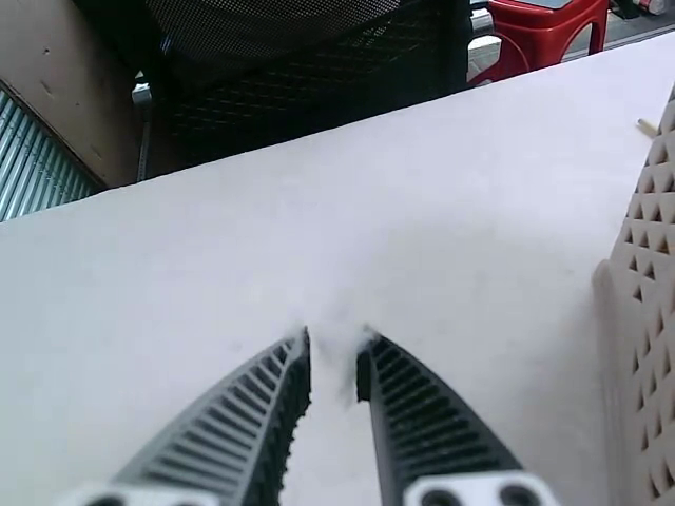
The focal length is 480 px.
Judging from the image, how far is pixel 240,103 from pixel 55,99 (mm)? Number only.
711
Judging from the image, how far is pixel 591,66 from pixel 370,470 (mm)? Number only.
350
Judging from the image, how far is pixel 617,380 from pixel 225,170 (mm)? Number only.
308
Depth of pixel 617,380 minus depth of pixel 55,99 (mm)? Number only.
-857
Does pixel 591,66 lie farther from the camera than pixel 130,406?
Yes
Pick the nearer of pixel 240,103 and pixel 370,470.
pixel 370,470
